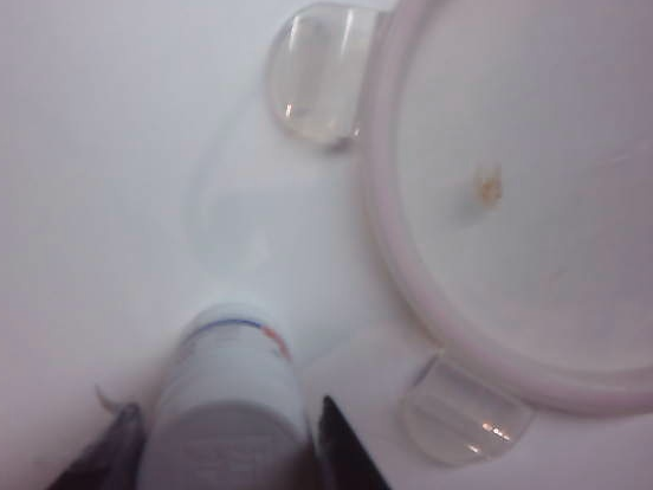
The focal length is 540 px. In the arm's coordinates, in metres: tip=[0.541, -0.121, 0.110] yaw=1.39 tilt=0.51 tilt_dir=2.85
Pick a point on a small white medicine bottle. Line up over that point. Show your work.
Small white medicine bottle: pixel (234, 397)
Where the gripper would land: (232, 422)
Error right in the image ≈ 0.000 m
Error up in the image ≈ 0.004 m
Image right, in the arm's axes = (cos(yaw), sin(yaw)) = (cos(1.39), sin(1.39)) = (0.180, 0.984)
Image up, in the arm's axes = (-sin(yaw), cos(yaw)) = (-0.984, 0.180)
Move = error right · image right + error up · image up = 0.000 · (0.180, 0.984) + 0.004 · (-0.984, 0.180) = (-0.004, 0.001) m
Target = tip + move = (0.541, -0.121) + (-0.004, 0.001) = (0.537, -0.120) m
Length of the move = √((-0.004)² + 0.001²) = 0.004 m
Lined up already (within 0.02 m)? 0.004 < 0.02, so yes
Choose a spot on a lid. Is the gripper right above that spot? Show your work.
Lid: pixel (512, 159)
Where the gripper would land: (232, 422)
Error right in the image ≈ 0.078 m
Error up in the image ≈ 0.054 m
Image right, in the arm's axes = (cos(yaw), sin(yaw)) = (cos(1.39), sin(1.39)) = (0.180, 0.984)
Image up, in the arm's axes = (-sin(yaw), cos(yaw)) = (-0.984, 0.180)
Move = error right · image right + error up · image up = 0.078 · (0.180, 0.984) + 0.054 · (-0.984, 0.180) = (-0.039, 0.086) m
Target = tip + move = (0.541, -0.121) + (-0.039, 0.086) = (0.502, -0.035) m
Length of the move = √((-0.039)² + 0.086²) = 0.094 m
Lined up (within 0.02 m)? 0.094 ≥ 0.02, so no
